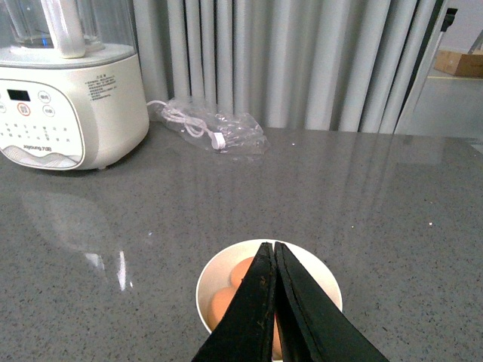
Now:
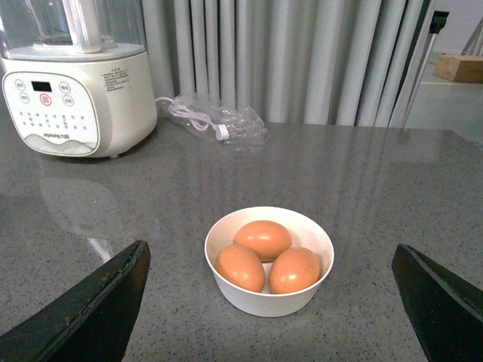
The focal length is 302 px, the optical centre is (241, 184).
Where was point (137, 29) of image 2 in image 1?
[126, 29]
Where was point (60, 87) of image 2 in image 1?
[39, 96]
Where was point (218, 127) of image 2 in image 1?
[214, 135]
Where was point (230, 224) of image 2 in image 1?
[225, 261]
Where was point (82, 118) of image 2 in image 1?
[65, 129]
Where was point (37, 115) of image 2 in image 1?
[15, 125]
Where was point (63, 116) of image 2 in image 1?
[44, 127]
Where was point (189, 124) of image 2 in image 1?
[183, 130]
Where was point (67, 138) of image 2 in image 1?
[49, 150]
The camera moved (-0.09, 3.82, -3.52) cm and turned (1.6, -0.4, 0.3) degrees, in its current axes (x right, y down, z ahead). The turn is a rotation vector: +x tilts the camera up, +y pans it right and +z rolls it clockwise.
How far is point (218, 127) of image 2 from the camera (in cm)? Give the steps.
Same point in image 1: (214, 135)
Lens distortion: small
With the camera's turn undone = (214, 135) rotated by (-1.6, 0.4, -0.3) degrees = (216, 144)
Parallax in y = 144 - 127 = 17 px
Pixels from centre = 144 - 184 = -40 px
Depth = (focal length · move down - pixels from centre · move ahead) / parallax = (302 · 3.82 - (-40) · (-3.52)) / 17 = (1153.64 - 140.8) / 17 = 1012.84 / 17 = 59.6 cm
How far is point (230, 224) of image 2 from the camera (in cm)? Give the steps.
Same point in image 1: (225, 261)
Lens distortion: small
With the camera's turn undone = (225, 261) rotated by (-1.6, 0.4, -0.3) degrees = (227, 270)
Parallax in y = 270 - 224 = 46 px
Pixels from centre = 270 - 184 = 86 px
Depth = (focal length · move down - pixels from centre · move ahead) / parallax = (302 · 3.82 - 86 · (-3.52)) / 46 = (1153.64 - (-302.72)) / 46 = 1456.36 / 46 = 31.7 cm
